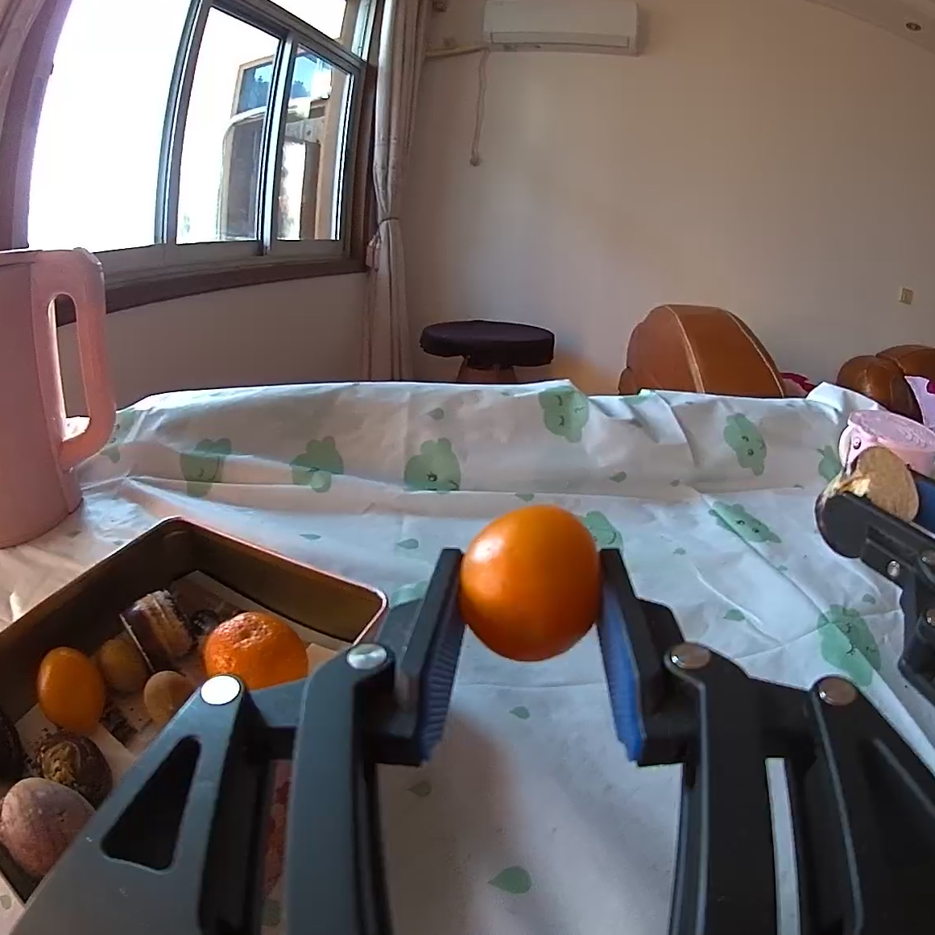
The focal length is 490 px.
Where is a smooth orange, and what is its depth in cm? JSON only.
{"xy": [530, 583], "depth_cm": 10.0}
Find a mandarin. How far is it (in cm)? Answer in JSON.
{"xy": [256, 650], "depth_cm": 16.2}
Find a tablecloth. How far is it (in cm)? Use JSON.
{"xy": [512, 469], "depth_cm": 38.8}
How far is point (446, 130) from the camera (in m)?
2.208
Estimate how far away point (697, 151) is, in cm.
208.0
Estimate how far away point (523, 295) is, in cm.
245.1
